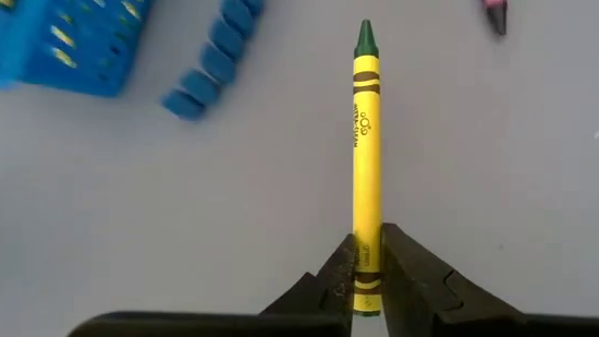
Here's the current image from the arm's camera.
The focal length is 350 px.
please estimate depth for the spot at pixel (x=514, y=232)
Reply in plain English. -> The camera is 13 cm from the spot at pixel (x=514, y=232).
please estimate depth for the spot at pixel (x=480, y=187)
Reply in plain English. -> The camera is 14 cm from the spot at pixel (x=480, y=187).
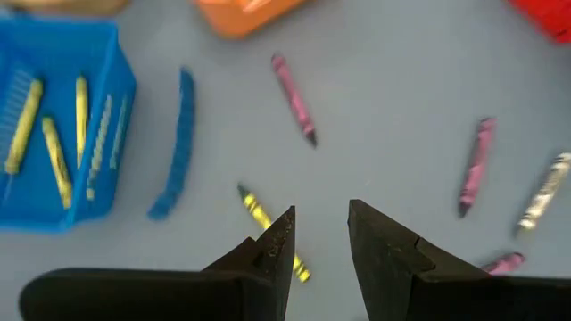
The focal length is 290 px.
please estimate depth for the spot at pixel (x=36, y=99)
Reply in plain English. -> The camera is 25 cm from the spot at pixel (x=36, y=99).
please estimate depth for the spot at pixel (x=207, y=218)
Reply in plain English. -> The camera is 24 cm from the spot at pixel (x=207, y=218).
